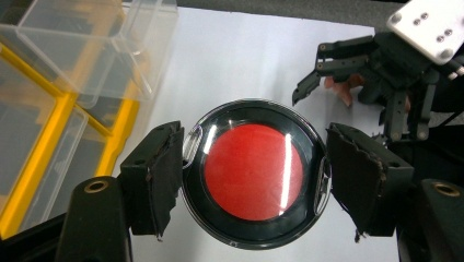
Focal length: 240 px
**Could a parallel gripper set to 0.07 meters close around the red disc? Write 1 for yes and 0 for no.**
1

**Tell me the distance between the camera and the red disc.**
About 0.084 meters

